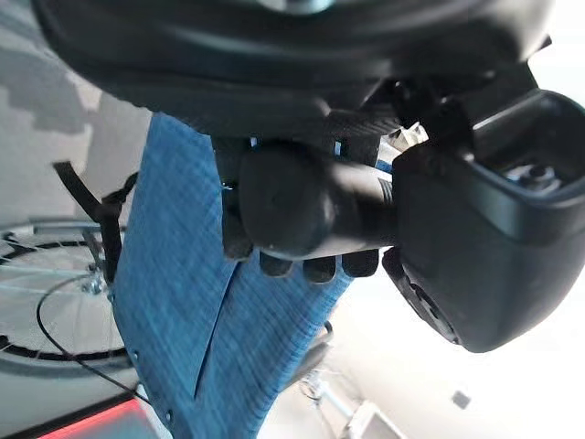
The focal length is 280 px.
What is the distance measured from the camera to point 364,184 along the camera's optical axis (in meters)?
0.090

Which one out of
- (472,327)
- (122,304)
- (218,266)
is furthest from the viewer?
(122,304)

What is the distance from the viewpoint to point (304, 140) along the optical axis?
0.269 feet

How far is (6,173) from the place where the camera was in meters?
0.558

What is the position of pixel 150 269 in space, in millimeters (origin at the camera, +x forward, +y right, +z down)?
(373, -209, 53)

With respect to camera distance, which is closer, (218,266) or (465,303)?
(465,303)

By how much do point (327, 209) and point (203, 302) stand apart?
269 mm

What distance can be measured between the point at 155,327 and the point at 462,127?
1.337ft

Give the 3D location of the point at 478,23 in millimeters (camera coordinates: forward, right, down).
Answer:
(41, 26, -31)

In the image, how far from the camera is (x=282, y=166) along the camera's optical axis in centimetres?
8.0

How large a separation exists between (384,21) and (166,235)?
1.182ft

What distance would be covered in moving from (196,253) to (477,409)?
1.594 meters

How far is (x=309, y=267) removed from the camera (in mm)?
140

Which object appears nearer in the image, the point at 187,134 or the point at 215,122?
the point at 215,122

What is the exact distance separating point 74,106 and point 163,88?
75.5cm

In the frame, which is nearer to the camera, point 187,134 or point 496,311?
point 496,311

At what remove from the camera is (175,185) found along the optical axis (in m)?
0.342

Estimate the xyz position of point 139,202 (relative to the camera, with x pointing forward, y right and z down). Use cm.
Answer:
(40.5, -24.2, -4.0)

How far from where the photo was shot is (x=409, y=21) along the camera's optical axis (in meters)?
0.040

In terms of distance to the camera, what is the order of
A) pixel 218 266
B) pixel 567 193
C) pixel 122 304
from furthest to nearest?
pixel 122 304 > pixel 218 266 > pixel 567 193

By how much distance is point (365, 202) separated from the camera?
8.9 centimetres

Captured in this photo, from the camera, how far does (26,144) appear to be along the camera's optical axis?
0.561 metres
